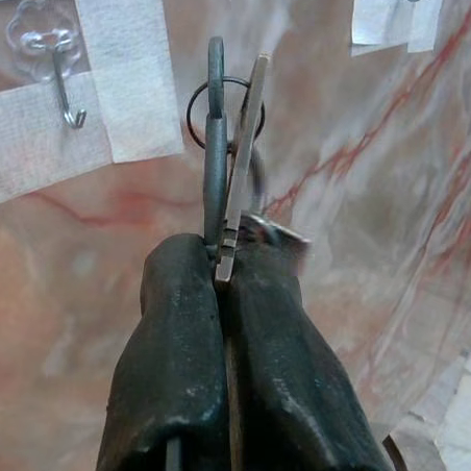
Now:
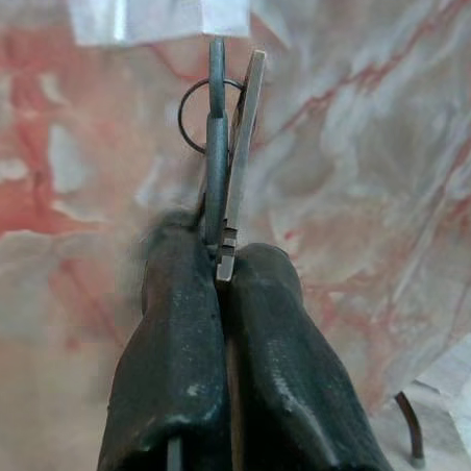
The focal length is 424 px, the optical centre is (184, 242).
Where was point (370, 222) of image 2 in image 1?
[347, 303]
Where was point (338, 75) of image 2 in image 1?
[303, 168]
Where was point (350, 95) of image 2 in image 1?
[319, 185]
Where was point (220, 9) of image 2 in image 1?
[138, 130]
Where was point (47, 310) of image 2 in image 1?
out of view
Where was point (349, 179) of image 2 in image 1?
[322, 269]
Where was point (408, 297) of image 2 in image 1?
[391, 356]
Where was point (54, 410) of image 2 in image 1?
out of view
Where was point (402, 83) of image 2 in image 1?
[378, 158]
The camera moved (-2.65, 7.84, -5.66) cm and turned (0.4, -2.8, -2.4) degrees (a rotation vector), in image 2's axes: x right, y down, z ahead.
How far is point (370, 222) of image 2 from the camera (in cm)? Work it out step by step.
In image 1: (347, 303)
Lens distortion: small
With the camera's turn undone = (347, 303) rotated by (-0.4, 2.8, 2.4) degrees = (369, 315)
Disparity in y = 315 - 222 = 93 px
Pixels from centre = 315 - 242 = 73 px
Depth = (focal length × move down - pixels from centre × move ahead) / disparity = (424 × 7.84 - 73 × (-5.66)) / 93 = (3324.16 - (-413.18)) / 93 = 3737.34 / 93 = 40.2 cm
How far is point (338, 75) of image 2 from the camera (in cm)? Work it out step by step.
In image 1: (303, 168)
Lens distortion: small
With the camera's turn undone = (303, 168) rotated by (-0.4, 2.8, 2.4) degrees = (329, 175)
Disparity in y = 175 - 75 = 100 px
Pixels from centre = 175 - 242 = -67 px
Depth = (focal length × move down - pixels from centre × move ahead) / disparity = (424 × 7.84 - (-67) × (-5.66)) / 100 = (3324.16 - 379.22) / 100 = 2944.94 / 100 = 29.4 cm
